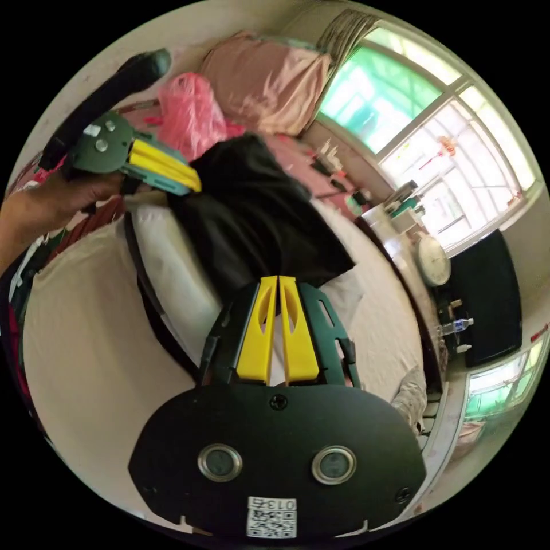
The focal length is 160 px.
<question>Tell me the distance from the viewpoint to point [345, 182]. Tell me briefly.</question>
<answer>Maybe 96.1 cm.</answer>
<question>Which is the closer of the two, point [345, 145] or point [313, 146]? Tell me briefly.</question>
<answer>Closer: point [345, 145]</answer>
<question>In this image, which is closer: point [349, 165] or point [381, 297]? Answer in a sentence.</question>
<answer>The closer one is point [381, 297].</answer>
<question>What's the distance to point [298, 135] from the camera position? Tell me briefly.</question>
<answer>Roughly 106.4 cm from the viewpoint.</answer>
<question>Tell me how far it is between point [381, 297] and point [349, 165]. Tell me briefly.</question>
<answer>Roughly 110.1 cm in a straight line.</answer>
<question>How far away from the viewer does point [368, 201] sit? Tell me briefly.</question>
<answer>Depth: 88.1 cm.</answer>
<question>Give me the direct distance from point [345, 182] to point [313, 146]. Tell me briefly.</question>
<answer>Estimated: 48.9 cm.</answer>
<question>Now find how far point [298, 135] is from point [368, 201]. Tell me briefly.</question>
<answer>87.2 cm</answer>
